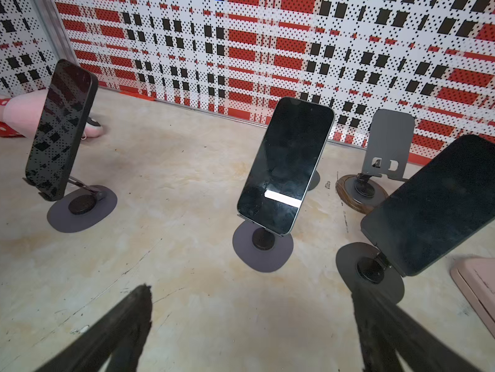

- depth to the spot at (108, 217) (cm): 31.0
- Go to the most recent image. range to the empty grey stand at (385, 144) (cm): 32.2
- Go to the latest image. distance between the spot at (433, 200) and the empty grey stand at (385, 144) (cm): 13.3
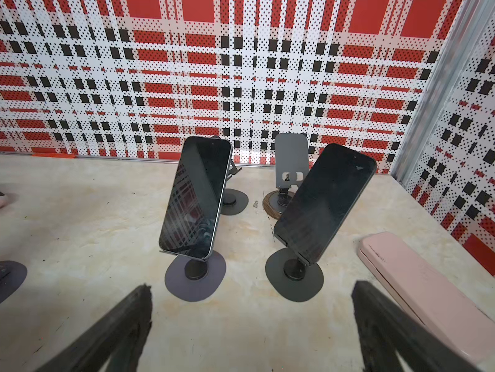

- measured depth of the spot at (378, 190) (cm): 50.2
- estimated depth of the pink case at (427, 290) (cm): 26.6
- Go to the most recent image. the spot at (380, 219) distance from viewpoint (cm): 41.8
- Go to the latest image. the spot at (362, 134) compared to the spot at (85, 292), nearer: spot at (85, 292)
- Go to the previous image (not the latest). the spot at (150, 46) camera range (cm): 55.8
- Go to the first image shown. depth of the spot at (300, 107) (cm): 24.3
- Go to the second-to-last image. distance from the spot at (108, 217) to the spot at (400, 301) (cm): 40.7
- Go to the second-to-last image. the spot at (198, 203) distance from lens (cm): 34.0
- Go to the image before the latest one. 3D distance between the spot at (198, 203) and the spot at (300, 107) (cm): 20.6
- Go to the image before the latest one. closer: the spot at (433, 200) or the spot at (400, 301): spot at (433, 200)
